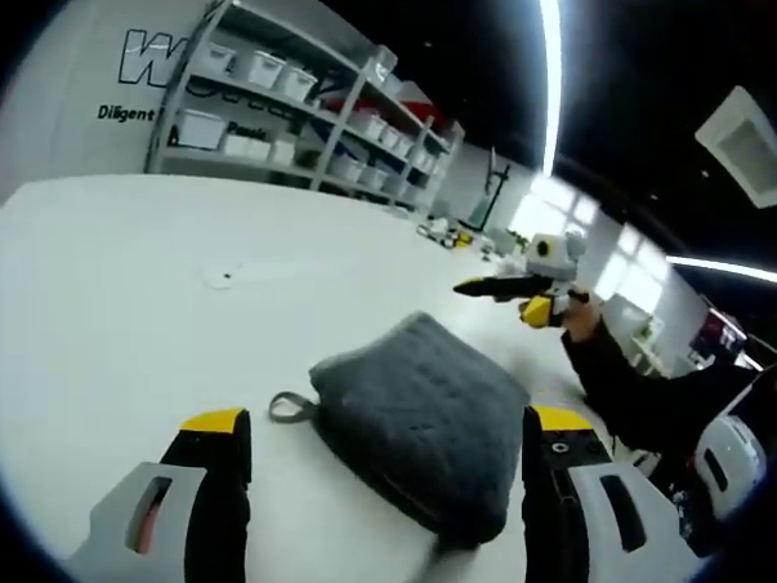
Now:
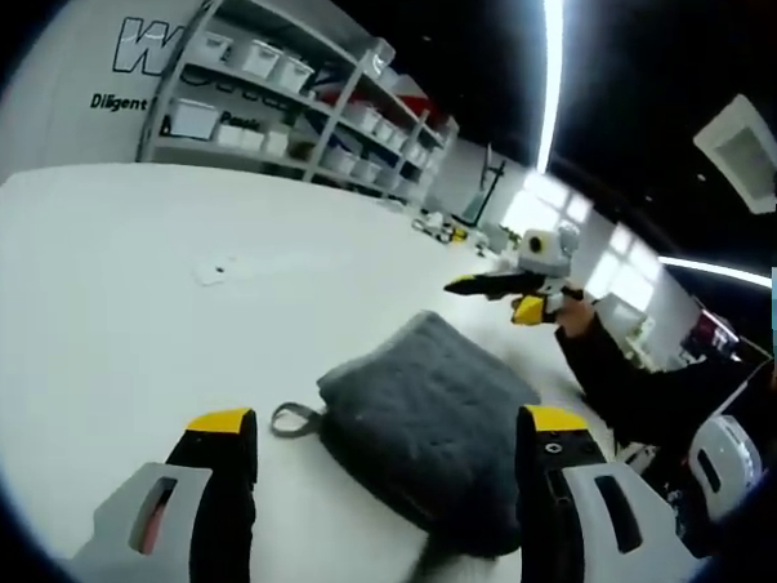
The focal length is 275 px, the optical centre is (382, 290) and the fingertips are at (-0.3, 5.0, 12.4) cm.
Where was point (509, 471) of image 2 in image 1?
[489, 459]
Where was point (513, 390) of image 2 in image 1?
[498, 384]
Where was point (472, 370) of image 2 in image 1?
[458, 365]
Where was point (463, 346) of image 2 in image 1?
[451, 343]
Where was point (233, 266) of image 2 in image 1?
[238, 272]
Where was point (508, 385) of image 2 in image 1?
[493, 379]
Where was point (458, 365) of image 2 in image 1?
[444, 360]
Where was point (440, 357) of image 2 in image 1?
[427, 353]
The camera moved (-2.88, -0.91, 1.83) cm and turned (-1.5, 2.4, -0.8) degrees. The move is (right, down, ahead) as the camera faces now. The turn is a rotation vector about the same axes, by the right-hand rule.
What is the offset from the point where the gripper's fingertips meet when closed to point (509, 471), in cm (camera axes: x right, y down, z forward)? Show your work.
In image 1: (489, 459)
Lens distortion: too large to triangulate
Estimated depth ~ 13.3 cm
Right of the camera ~ 8.1 cm
Down from the camera ~ 11.5 cm
From the fingertips = (right, down, depth) - fingertips = (8.1, 11.5, 13.3) - (-0.3, 5.0, 12.4) = (8.4, 6.5, 0.9) cm
Between the fingers? no
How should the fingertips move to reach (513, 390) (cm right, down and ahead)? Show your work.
In image 1: (498, 384)
Lens distortion: too large to triangulate
Estimated depth ~ 22.5 cm
Right of the camera ~ 12.3 cm
Down from the camera ~ 9.4 cm
From the fingertips = (right, down, depth) - fingertips = (12.3, 9.4, 22.5) - (-0.3, 5.0, 12.4) = (12.6, 4.4, 10.1) cm
Between the fingers? no
